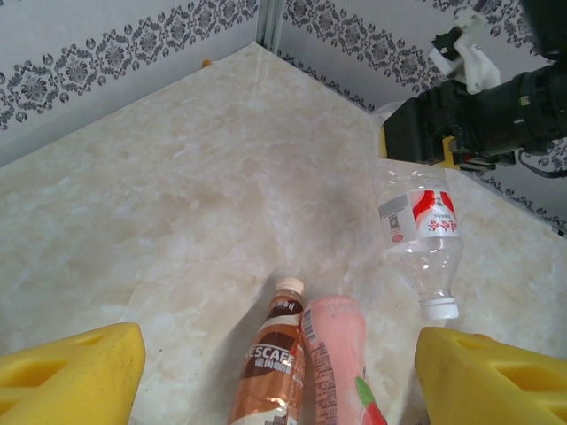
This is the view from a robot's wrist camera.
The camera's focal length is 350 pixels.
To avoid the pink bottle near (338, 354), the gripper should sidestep left.
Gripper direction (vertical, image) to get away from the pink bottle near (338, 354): up.
